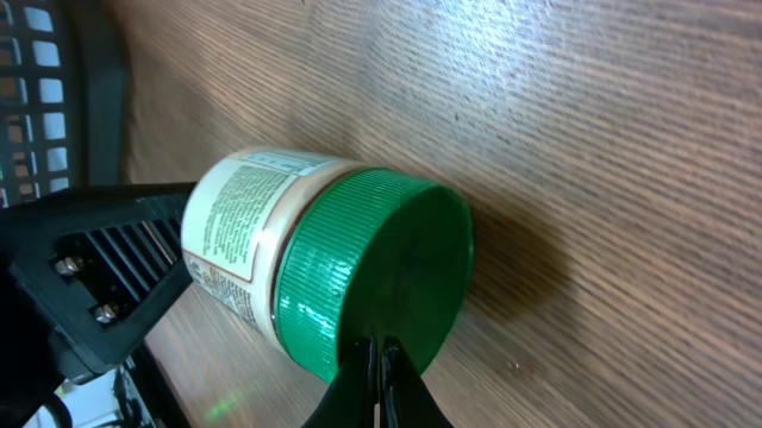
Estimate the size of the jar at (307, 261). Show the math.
Real span ≈ 9.3 cm
Endpoints: (182, 228), (461, 303)
Span in the image = √((461 - 182)² + (303 - 228)²) = 289 px
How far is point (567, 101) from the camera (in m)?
0.10
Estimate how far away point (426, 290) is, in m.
0.11
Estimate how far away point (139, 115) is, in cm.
32.8
